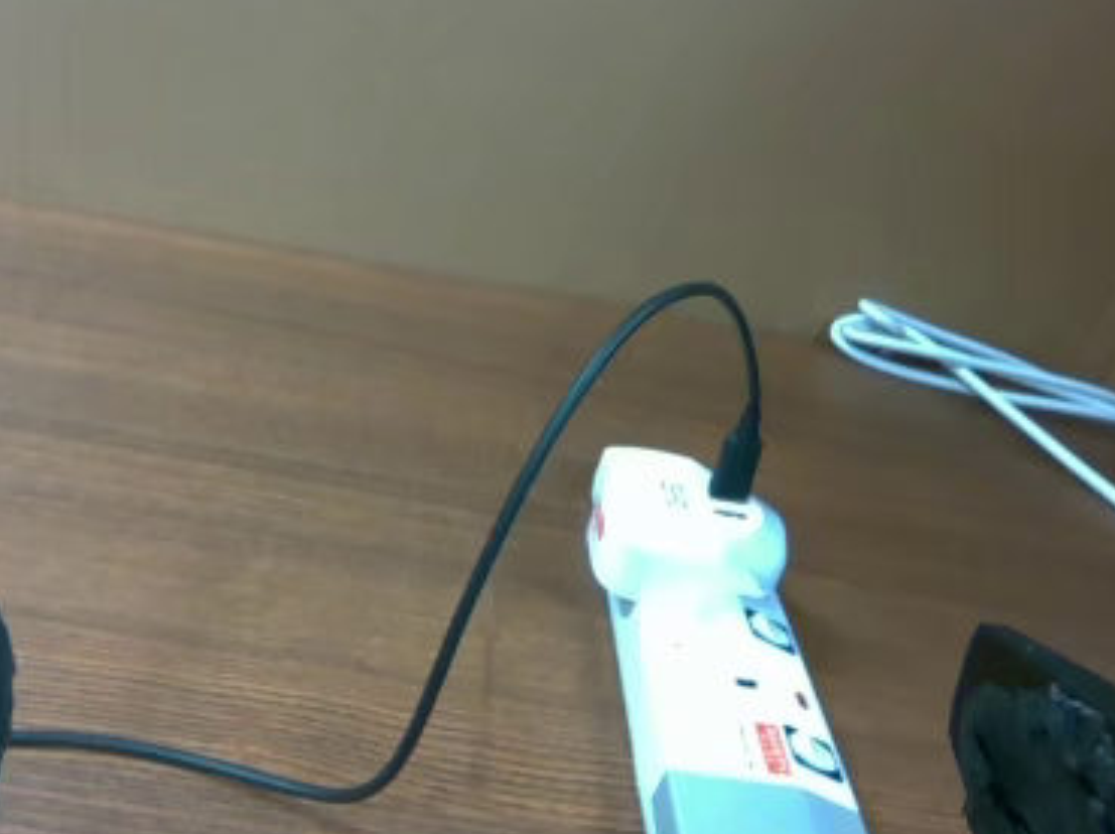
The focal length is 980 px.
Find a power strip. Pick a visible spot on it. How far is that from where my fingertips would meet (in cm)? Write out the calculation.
Where the fingertips would meet: at (484, 668), depth ≈ 9.5 cm
Power strip: at (732, 744), depth ≈ 29.7 cm
Forward = object depth - fingertip depth = 29.7 - 9.5 = 20.2 cm
Right of the fingertips ≈ 7.5 cm
Down from the fingertips ≈ 9.8 cm
Straight-line distance = √(forward² + right² + down²) = √(20.2² + 7.5² + 9.8²) = 23.7 cm
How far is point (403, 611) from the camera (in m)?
0.355
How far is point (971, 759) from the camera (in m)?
0.092
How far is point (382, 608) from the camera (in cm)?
35.4
